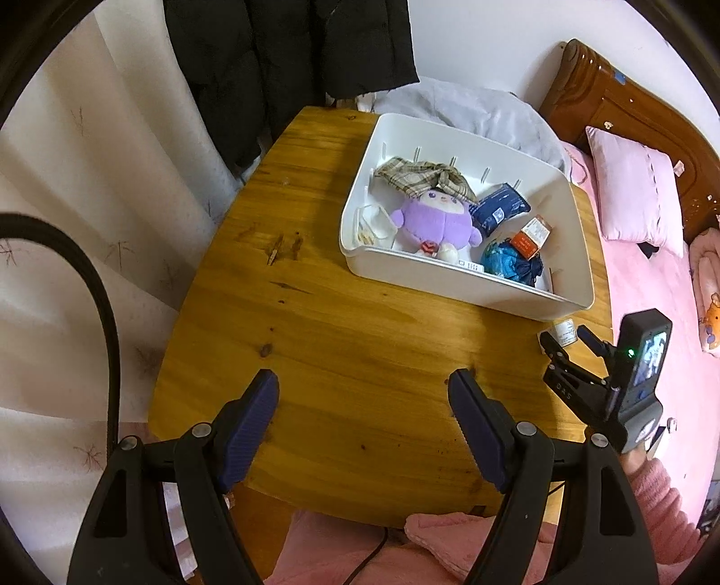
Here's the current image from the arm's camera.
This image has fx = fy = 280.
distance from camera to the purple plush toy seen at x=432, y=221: 29.4 centimeters.
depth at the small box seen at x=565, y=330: 27.4 centimeters.
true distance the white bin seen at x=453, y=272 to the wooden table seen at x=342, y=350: 14.4 centimeters.
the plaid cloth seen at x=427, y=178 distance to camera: 31.0 centimeters.
